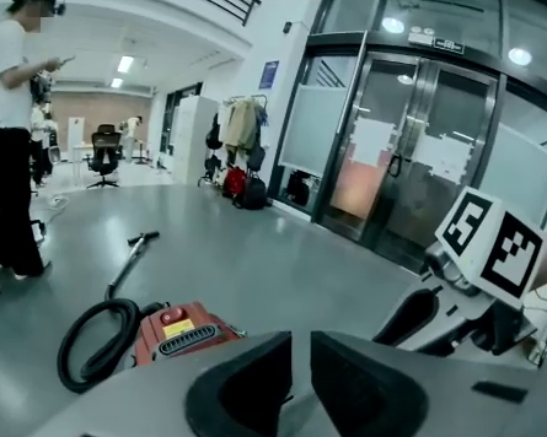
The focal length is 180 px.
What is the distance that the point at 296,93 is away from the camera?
104.95 inches

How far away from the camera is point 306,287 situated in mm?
1230

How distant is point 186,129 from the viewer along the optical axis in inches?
135.04

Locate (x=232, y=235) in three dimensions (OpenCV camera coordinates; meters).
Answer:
(-0.392, 0.156, 1.778)

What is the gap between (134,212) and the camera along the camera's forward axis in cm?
176.7

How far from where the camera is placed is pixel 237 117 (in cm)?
241.7

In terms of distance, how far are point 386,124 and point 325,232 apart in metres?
1.58

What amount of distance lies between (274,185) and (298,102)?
54.76 inches

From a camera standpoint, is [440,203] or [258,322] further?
[440,203]

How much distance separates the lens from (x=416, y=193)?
1.73 metres

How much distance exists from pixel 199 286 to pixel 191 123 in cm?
334.6

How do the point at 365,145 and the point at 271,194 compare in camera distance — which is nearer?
the point at 365,145

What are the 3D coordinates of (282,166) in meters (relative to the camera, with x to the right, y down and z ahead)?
(0.132, -0.867, 3.034)

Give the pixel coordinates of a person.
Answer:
(7, 146)

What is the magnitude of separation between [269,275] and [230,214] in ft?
4.00

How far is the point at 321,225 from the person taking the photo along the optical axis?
8.598 ft

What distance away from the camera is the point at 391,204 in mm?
1933

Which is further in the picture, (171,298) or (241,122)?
(241,122)
